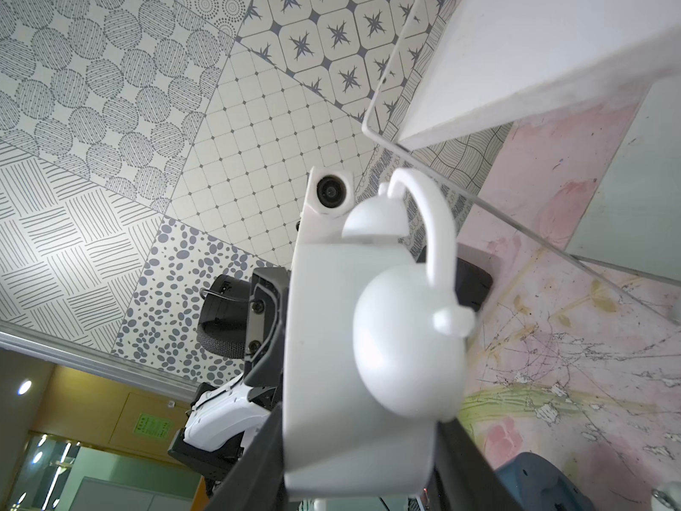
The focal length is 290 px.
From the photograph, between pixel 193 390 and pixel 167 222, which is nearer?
pixel 167 222

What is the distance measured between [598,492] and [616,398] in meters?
0.09

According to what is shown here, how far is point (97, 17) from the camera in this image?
0.52 meters

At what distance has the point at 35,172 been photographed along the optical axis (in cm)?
55.5

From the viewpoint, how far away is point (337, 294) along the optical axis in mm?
82

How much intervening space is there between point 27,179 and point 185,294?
331 mm

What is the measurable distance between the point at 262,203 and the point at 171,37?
1.046 ft

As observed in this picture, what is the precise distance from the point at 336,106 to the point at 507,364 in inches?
21.67

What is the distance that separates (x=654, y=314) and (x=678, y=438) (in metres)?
0.11

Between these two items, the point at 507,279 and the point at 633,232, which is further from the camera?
the point at 507,279

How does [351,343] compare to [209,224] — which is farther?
[209,224]

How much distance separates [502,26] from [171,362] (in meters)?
0.80

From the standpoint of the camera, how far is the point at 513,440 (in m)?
0.37

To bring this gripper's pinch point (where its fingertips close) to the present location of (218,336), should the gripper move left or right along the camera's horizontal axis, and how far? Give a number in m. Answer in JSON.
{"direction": "left", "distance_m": 0.110}

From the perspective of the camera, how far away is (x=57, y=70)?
52.3 cm

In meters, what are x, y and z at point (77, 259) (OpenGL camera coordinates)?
(-0.525, -0.006, -0.602)

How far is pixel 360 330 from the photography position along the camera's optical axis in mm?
73

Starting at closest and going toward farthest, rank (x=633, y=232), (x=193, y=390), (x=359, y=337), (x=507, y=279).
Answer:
(x=359, y=337) < (x=633, y=232) < (x=507, y=279) < (x=193, y=390)

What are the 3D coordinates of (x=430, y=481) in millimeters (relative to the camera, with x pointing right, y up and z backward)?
(27, -63, -85)

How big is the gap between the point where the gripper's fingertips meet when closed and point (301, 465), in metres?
0.03

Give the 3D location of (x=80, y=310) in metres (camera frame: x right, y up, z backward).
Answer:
(-0.541, -0.106, -0.628)

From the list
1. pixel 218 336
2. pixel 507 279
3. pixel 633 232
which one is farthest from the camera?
pixel 507 279

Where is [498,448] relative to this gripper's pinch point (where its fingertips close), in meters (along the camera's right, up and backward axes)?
(0.211, -0.196, -0.288)

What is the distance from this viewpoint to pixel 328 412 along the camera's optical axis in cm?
7.3

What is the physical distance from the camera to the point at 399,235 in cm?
10.1

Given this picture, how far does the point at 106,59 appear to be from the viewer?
530 mm

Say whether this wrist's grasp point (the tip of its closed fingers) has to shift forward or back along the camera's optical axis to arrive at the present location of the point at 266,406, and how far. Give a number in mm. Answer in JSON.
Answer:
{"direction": "forward", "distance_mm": 220}
